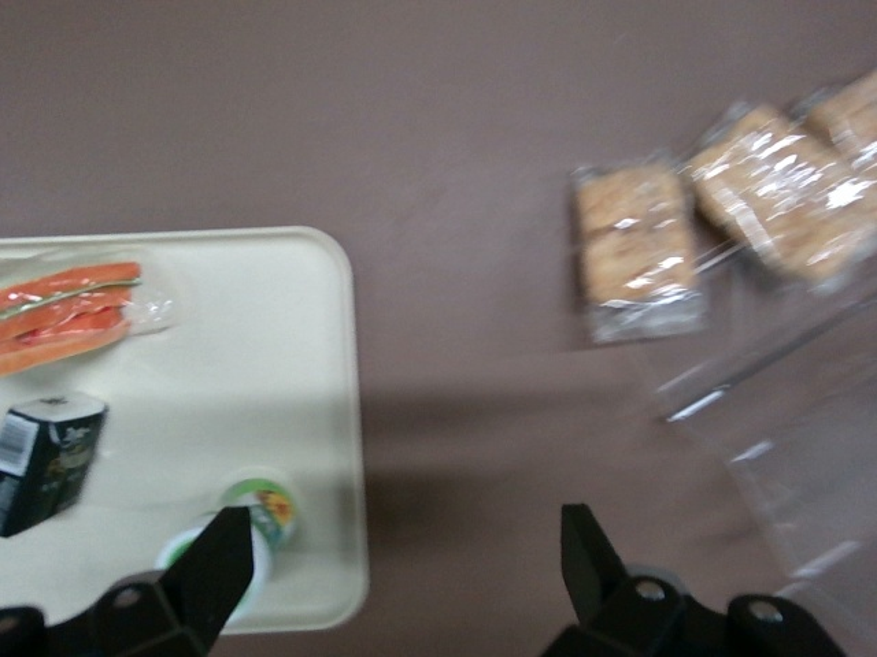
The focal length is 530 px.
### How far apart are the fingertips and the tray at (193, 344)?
253 mm.

